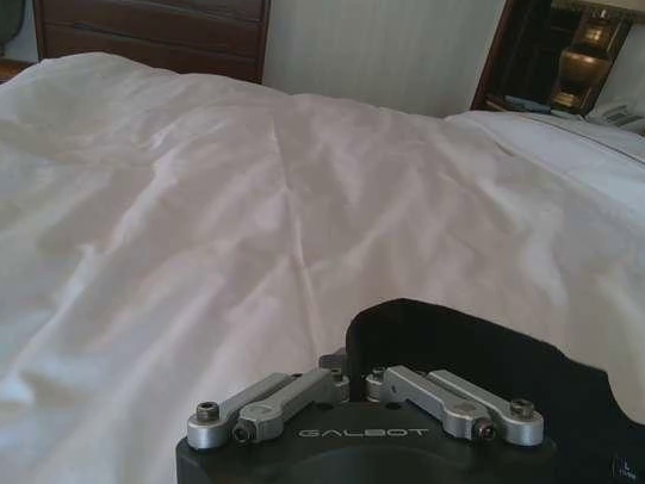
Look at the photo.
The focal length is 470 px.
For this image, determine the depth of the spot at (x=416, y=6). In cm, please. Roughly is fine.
around 307 centimetres
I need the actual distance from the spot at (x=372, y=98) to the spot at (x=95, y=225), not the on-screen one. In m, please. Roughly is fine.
around 3.04 metres
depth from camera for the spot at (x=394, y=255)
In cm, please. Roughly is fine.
around 54 centimetres
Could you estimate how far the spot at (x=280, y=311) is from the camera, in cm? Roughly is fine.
around 40 centimetres
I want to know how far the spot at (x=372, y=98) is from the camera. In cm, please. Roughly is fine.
around 329 centimetres
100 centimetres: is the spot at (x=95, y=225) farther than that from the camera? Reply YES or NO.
NO
